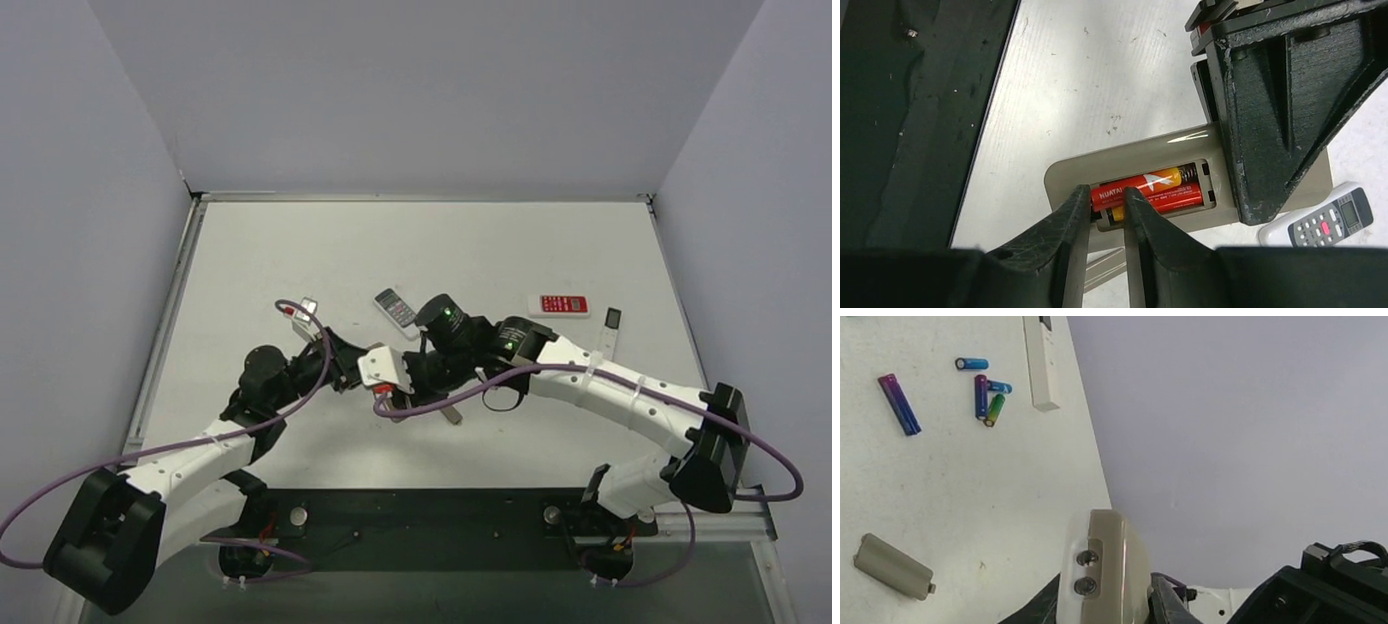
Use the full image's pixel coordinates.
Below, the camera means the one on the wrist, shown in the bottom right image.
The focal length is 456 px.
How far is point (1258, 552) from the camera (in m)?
0.804
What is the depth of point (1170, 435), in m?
0.767
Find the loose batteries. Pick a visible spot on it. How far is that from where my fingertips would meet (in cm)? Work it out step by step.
Where the fingertips would meet: at (1112, 583), depth ≈ 14.9 cm
Loose batteries: at (899, 403), depth ≈ 31.5 cm
Forward = object depth − fingertip depth = 31.5 − 14.9 = 16.6 cm
Right of the fingertips ≈ -15.5 cm
Down from the fingertips ≈ -10.7 cm
Distance = √(forward² + right² + down²) = √(16.6² + (-15.5)² + (-10.7)²) = 25.1 cm
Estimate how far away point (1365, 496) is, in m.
0.736
